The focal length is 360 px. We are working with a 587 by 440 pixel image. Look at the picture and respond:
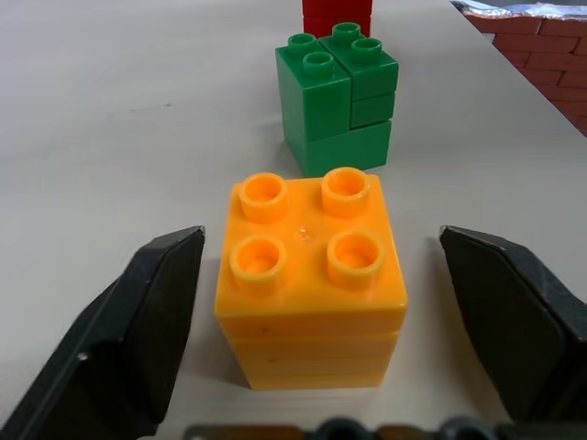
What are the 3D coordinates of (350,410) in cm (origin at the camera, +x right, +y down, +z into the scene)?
(1.3, 4.2, 8.0)

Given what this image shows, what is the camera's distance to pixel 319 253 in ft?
0.224

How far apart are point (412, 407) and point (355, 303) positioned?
35 millimetres

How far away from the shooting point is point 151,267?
7.3cm

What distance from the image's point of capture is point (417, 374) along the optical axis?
0.270 feet

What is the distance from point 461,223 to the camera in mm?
111

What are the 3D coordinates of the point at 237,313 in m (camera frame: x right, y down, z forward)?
(-0.009, 0.016, 0.061)

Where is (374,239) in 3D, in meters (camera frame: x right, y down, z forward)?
(0.014, 0.003, 0.064)

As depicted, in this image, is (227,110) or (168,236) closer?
(168,236)

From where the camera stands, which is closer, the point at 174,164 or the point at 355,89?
the point at 355,89

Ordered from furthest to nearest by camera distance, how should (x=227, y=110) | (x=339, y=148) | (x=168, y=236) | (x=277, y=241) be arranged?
(x=227, y=110) → (x=339, y=148) → (x=168, y=236) → (x=277, y=241)

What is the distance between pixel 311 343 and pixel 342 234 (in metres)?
0.021

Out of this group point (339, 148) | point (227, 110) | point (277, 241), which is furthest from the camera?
point (227, 110)

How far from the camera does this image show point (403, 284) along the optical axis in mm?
62

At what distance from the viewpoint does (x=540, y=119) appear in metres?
0.145

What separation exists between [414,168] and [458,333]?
0.203 ft

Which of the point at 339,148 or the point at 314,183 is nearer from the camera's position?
the point at 314,183

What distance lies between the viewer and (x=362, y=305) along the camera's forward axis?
0.060 metres

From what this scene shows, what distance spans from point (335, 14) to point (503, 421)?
16.0 centimetres

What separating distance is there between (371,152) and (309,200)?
5.6cm

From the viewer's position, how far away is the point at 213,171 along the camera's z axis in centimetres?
13.4

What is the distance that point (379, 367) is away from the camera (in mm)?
72

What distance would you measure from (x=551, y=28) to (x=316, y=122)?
1206 mm
